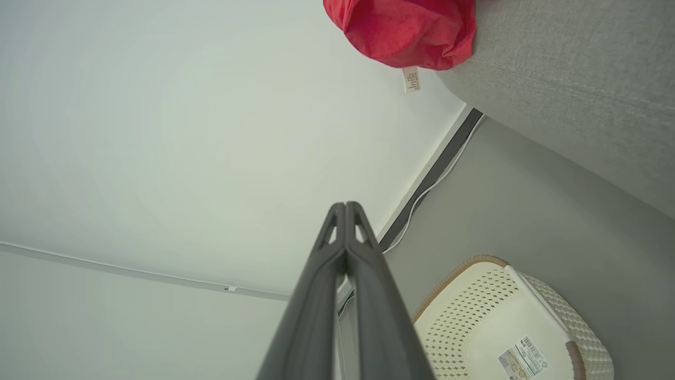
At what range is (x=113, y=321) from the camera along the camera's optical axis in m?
0.610

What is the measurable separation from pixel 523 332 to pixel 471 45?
424 millimetres

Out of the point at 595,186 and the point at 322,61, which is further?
the point at 322,61

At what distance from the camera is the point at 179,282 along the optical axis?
75.2 centimetres

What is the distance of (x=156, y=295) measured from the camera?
27.48 inches

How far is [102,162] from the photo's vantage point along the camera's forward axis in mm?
568

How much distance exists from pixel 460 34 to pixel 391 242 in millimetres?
585

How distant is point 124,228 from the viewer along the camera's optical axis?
68.3cm

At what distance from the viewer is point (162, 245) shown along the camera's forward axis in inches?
29.18

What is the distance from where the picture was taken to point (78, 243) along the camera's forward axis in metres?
0.680

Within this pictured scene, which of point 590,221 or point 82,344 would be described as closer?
point 590,221

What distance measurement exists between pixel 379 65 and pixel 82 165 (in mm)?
693

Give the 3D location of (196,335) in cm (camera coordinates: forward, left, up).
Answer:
(66.6, 37.0, -38.7)

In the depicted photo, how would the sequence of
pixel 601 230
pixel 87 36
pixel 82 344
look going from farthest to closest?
pixel 82 344 > pixel 87 36 > pixel 601 230

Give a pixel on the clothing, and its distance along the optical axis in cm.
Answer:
[403,28], 24.9 cm

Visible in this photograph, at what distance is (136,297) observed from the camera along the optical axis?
0.674 meters

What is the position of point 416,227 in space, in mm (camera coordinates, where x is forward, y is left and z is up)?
(673, -204, -103)

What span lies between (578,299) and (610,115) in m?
0.324
